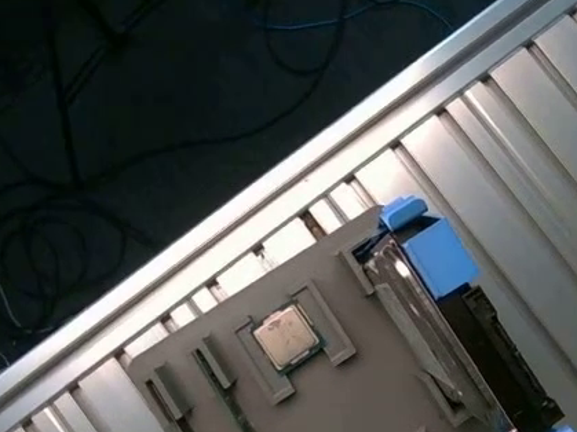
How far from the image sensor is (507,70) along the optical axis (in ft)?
1.27

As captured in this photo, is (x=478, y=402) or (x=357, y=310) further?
(x=357, y=310)

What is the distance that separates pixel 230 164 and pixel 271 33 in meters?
0.32

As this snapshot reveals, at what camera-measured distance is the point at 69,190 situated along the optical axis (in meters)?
1.25

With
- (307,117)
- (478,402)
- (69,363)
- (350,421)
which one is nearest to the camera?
(478,402)

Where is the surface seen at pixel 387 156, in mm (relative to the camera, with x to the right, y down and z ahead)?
(69, -41, 382)

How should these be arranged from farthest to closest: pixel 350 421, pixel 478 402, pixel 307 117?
1. pixel 307 117
2. pixel 350 421
3. pixel 478 402

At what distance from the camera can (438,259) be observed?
21.0 cm

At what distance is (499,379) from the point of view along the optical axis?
0.677ft

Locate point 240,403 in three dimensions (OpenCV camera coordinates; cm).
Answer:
(-3.2, 12.5, 35.4)

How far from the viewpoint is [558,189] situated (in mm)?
371

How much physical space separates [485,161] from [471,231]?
0.05 m

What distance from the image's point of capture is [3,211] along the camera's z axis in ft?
4.13

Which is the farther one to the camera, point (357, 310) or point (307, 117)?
point (307, 117)

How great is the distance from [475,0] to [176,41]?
0.69m

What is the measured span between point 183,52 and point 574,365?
3.685 ft

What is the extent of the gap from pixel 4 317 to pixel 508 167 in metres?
1.19

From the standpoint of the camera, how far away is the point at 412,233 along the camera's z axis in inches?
8.58

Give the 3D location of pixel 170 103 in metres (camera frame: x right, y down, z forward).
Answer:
(-0.265, -0.249, 1.262)

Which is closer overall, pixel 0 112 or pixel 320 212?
pixel 320 212

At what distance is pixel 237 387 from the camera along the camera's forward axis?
356 millimetres

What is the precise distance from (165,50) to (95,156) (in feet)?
0.95

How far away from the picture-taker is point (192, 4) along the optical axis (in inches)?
50.98
